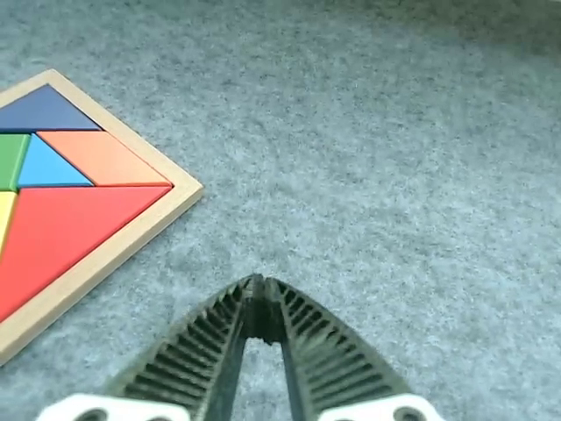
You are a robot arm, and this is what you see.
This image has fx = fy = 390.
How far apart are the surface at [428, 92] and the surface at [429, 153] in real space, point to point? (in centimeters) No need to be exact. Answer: 6
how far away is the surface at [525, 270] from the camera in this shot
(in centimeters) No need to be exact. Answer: 21
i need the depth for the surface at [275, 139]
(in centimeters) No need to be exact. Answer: 23
